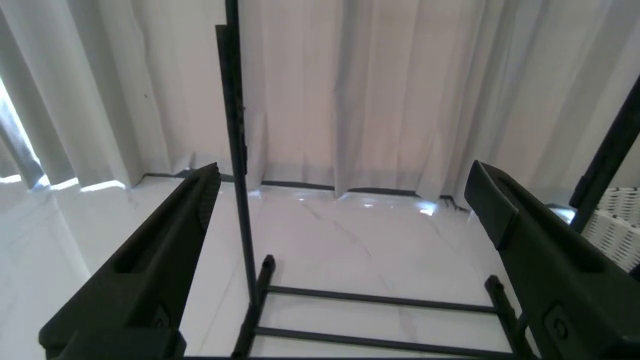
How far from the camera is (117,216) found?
1267 millimetres

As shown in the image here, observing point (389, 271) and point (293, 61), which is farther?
point (293, 61)

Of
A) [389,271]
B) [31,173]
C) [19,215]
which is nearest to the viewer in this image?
[389,271]

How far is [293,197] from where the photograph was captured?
1.435 meters

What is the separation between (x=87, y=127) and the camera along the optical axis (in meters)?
1.324

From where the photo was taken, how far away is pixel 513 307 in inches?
37.65

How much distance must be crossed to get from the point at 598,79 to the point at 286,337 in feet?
4.458

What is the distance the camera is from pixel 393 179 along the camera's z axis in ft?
4.795

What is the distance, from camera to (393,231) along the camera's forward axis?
1267 millimetres

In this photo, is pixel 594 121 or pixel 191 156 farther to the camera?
pixel 191 156

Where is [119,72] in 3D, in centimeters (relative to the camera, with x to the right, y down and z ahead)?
(-79.7, -44.2, 128.6)

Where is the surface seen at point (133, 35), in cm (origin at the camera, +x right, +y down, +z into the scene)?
(-70.2, -55.9, 121.7)

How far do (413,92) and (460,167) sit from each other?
14.80 inches

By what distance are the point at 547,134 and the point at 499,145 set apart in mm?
179

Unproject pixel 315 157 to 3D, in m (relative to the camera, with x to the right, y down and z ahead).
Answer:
(-0.012, -0.110, 1.451)

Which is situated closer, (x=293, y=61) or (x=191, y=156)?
(x=293, y=61)

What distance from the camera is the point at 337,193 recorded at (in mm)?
1429

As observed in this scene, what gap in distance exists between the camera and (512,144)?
1291 mm

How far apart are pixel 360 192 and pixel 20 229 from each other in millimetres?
1325

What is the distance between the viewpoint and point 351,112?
132.3cm

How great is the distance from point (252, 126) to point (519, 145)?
3.575 feet

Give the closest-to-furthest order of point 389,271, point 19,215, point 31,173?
point 389,271 < point 19,215 < point 31,173

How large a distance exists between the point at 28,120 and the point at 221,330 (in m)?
1.176
